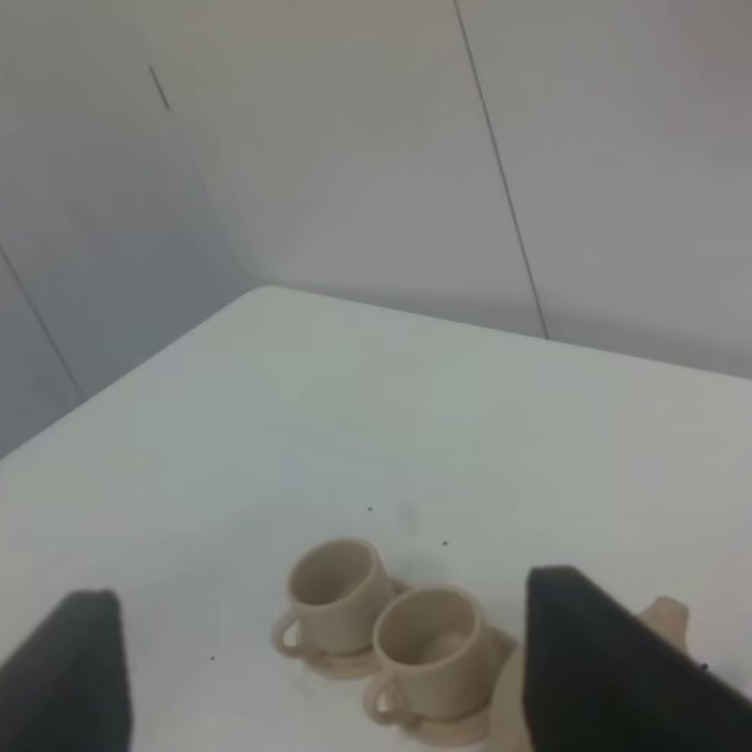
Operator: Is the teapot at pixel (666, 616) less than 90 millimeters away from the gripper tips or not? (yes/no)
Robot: yes
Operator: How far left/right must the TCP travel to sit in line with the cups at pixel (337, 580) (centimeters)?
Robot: Estimate: 3.8 centimeters right.
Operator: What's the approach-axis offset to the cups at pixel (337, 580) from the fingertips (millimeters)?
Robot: Roughly 353 millimeters ahead of the tips.
